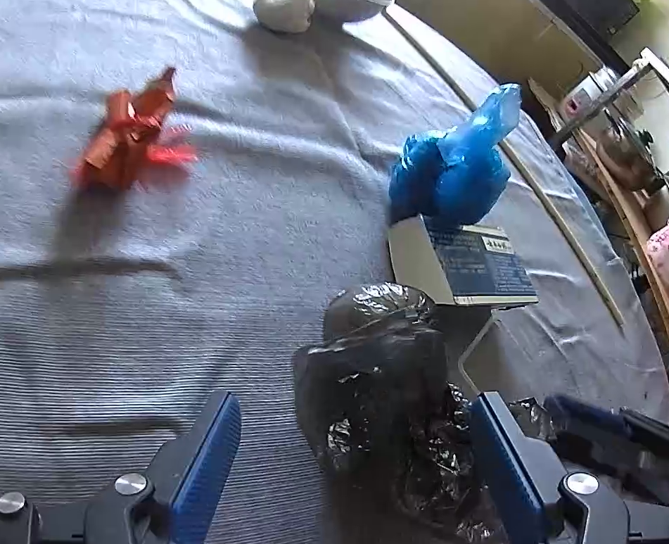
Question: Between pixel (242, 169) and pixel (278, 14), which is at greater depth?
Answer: pixel (278, 14)

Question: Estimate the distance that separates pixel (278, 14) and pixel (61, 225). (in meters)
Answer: 0.271

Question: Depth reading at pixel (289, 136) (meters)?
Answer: 0.278

